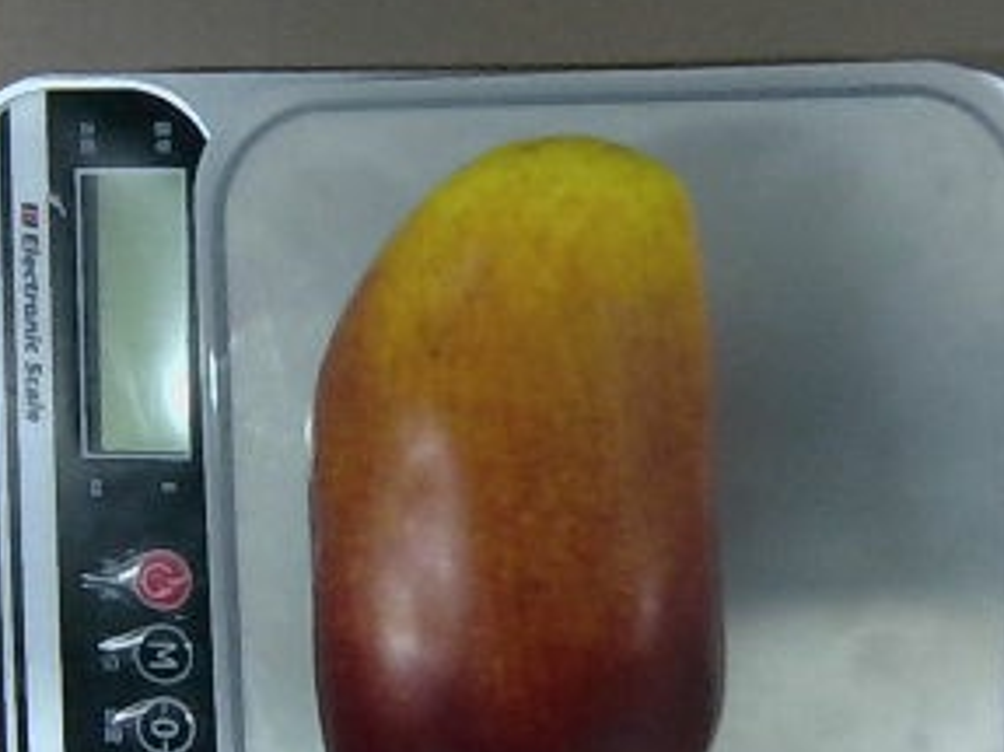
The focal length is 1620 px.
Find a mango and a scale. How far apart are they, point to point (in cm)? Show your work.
Mango: at (515, 529), depth ≈ 22.7 cm
Scale: at (166, 232), depth ≈ 30.9 cm
Gap in the image plane ≈ 8.7 cm
Depth gap = 30.9 − 22.7 = 8.2 cm
Distance = √(gap in the image plane² + depth gap²) = √(8.7² + 8.2²) = 12.0 cm
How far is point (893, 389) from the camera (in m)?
0.286
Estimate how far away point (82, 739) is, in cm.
32.2
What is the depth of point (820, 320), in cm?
28.5
